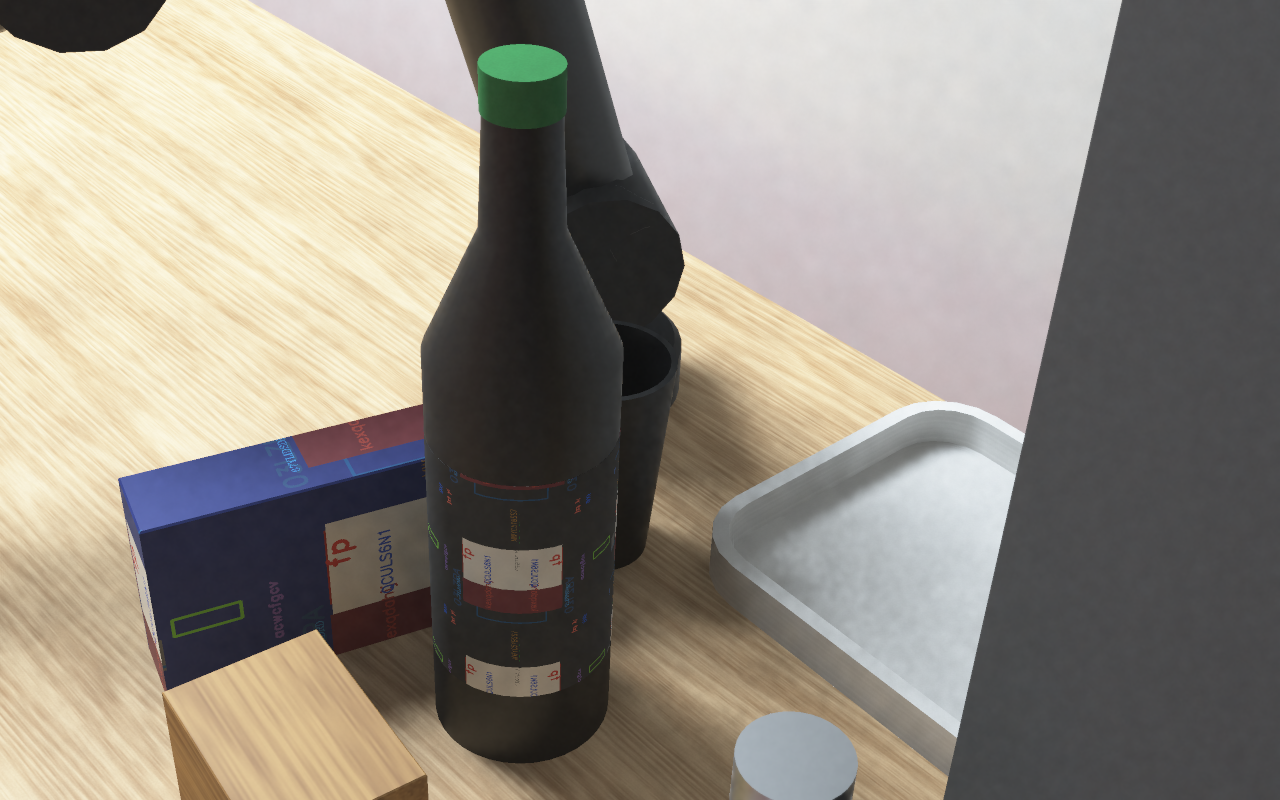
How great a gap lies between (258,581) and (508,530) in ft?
0.455

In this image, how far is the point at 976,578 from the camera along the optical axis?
799mm

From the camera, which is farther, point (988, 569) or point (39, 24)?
point (988, 569)

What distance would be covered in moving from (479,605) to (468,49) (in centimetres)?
27.7

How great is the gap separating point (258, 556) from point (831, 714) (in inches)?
10.13

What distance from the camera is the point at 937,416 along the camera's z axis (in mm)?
879

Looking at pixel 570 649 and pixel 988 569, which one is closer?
pixel 570 649

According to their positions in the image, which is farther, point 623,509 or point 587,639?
point 623,509

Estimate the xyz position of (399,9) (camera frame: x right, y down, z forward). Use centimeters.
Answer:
(-20.4, -33.1, 139.8)

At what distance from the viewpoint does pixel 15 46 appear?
1.250 metres

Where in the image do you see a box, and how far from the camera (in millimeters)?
[283,545], 694 millimeters

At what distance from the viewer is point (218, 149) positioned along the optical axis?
3.706 ft

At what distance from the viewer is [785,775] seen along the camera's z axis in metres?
0.395

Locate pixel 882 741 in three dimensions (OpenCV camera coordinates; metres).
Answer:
(0.105, 0.148, 0.715)

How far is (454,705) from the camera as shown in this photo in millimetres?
692

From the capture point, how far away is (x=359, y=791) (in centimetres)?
57.7

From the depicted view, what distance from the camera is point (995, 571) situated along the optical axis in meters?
0.429

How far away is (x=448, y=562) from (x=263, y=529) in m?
0.090
